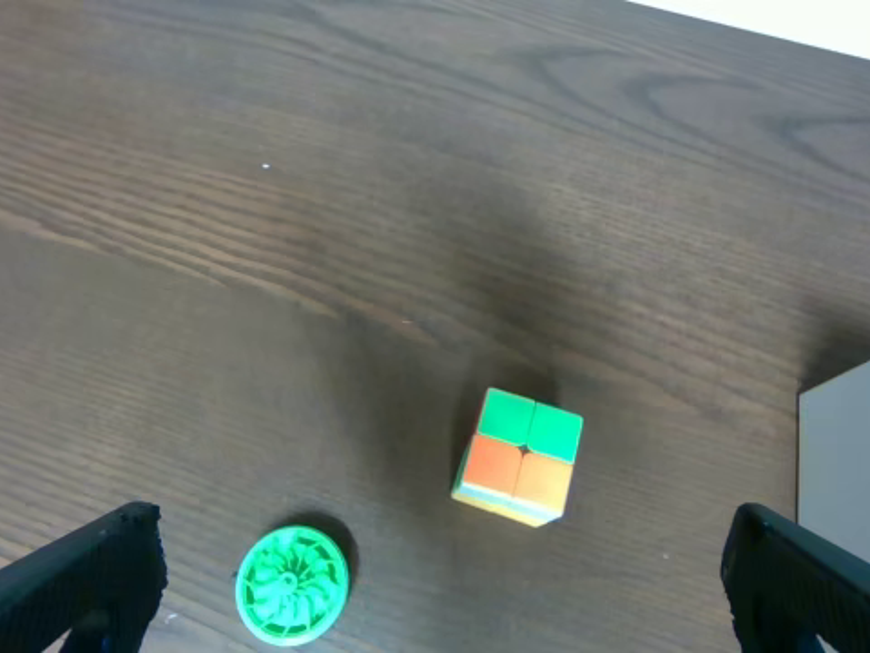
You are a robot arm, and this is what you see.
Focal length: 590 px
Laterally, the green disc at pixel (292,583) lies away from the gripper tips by 66 millimeters left.
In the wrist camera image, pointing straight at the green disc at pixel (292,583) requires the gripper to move down.
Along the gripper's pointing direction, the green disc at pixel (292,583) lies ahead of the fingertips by 121 millimeters.
